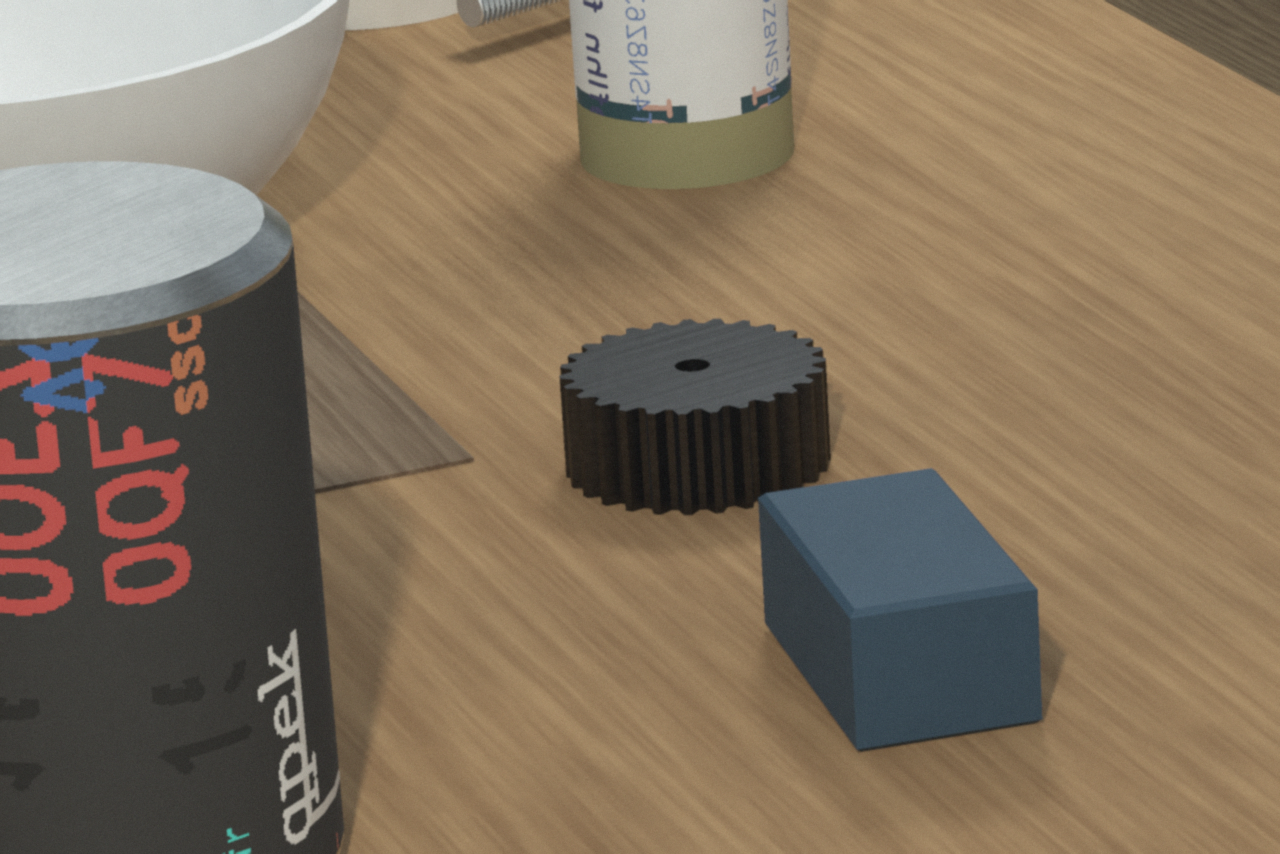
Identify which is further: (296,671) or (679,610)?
(679,610)

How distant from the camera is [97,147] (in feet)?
3.557

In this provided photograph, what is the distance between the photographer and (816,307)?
1113 millimetres

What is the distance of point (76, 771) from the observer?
0.839 metres

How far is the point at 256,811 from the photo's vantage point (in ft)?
2.799

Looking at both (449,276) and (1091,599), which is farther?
(449,276)

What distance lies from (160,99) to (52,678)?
0.273m

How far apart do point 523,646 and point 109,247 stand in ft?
0.503

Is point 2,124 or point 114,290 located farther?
point 2,124

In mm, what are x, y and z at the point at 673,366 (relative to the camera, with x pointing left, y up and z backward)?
(-6, 11, -1029)

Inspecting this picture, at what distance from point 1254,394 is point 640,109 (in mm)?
185

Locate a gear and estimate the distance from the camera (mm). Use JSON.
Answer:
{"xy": [694, 416], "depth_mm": 1009}

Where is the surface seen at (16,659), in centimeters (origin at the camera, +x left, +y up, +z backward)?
(9.5, -3.5, -83.3)

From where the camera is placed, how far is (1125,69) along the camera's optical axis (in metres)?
1.246

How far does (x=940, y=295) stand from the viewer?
1.115 m

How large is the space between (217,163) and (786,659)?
0.214m

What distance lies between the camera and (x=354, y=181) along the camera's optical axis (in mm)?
1204

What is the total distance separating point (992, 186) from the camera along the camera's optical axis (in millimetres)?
1176
